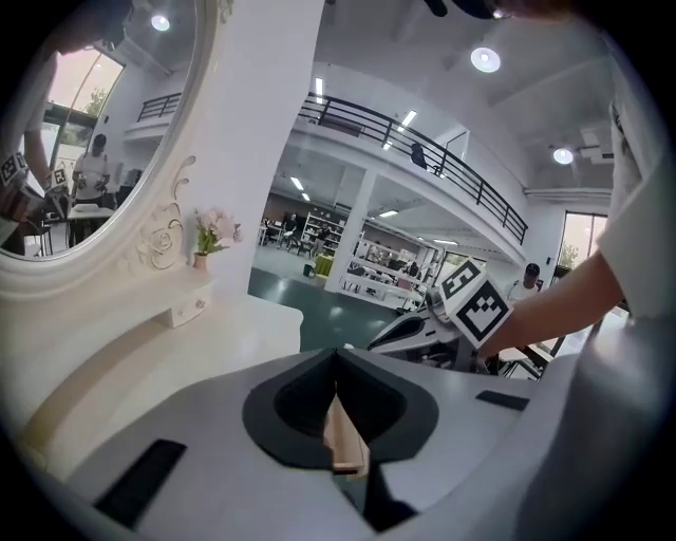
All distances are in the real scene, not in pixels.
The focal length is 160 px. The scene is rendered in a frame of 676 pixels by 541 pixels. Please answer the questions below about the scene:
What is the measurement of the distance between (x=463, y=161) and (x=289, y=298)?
4959 millimetres

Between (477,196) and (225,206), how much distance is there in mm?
4828

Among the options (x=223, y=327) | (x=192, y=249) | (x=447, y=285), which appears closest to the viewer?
(x=447, y=285)

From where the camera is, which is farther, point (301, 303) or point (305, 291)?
point (305, 291)

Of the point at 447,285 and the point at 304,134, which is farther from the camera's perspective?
the point at 304,134

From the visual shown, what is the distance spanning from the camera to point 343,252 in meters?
2.906

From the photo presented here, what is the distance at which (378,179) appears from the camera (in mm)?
2700

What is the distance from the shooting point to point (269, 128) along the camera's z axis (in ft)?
1.950

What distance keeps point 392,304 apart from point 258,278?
2.918 metres

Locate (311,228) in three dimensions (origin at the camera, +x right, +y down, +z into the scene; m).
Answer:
(-0.773, -1.266, 4.649)

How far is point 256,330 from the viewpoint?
403mm

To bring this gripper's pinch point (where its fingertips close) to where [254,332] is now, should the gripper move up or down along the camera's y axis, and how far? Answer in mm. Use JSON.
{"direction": "down", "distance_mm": 114}

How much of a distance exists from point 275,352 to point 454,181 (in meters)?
4.357

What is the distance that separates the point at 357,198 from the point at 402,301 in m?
2.806

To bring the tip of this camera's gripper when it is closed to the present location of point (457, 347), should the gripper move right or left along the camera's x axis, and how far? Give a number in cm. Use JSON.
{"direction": "right", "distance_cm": 13.8}

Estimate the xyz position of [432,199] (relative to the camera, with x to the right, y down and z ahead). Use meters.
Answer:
(1.882, -1.418, 2.719)

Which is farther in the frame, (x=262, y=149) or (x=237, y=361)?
(x=262, y=149)

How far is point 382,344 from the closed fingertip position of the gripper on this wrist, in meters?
0.122

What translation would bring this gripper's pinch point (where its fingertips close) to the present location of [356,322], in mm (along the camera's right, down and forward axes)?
(281, 714, 2176)

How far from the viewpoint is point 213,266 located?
0.554m

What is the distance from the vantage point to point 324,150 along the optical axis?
2.358 metres

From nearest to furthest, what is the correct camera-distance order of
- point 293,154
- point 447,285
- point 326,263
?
point 447,285
point 293,154
point 326,263

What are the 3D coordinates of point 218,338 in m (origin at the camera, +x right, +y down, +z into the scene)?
(-0.287, 0.164, 0.317)

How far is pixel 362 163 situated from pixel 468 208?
2.491m

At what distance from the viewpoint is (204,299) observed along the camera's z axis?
363 mm

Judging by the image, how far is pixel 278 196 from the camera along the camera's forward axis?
4597 mm

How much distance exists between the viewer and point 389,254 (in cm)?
408.1
